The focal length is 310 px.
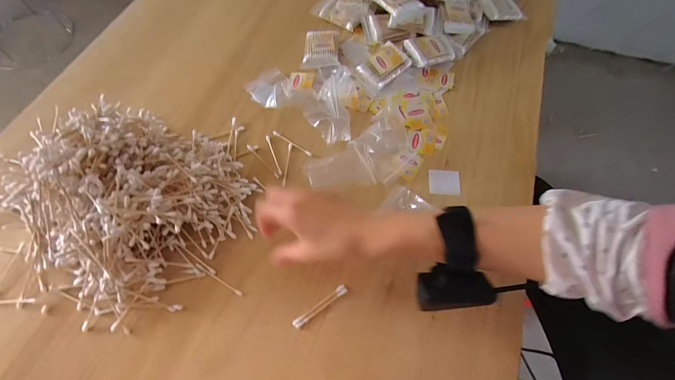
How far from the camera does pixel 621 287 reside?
0.767 feet

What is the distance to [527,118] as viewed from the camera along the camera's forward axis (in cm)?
47.1

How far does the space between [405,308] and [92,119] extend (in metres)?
0.43

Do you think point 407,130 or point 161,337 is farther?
point 407,130

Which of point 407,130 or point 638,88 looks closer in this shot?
point 407,130

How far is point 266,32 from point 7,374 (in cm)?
57.3

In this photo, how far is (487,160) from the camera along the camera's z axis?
1.471 ft

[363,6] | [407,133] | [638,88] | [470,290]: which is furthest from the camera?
[638,88]

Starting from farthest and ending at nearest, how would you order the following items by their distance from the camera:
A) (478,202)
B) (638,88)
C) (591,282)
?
(638,88)
(478,202)
(591,282)

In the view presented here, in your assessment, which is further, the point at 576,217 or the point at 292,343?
the point at 292,343

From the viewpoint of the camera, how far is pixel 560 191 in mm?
266

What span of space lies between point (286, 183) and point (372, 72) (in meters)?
0.23

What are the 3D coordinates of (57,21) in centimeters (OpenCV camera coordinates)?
(-104.6, -62.9, 117.1)

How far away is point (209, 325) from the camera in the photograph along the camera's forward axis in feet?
1.19

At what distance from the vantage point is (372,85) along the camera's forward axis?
500mm

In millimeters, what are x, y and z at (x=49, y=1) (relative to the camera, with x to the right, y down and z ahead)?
(-1205, -789, 1310)

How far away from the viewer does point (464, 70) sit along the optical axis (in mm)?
519

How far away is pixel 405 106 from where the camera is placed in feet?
1.59

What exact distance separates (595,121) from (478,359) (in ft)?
3.03

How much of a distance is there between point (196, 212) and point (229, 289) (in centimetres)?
10.1

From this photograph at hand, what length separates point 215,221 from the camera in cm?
39.4

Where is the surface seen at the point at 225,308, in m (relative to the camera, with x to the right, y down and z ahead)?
(-0.133, 0.140, 0.370)

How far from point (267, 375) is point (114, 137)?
0.32 metres
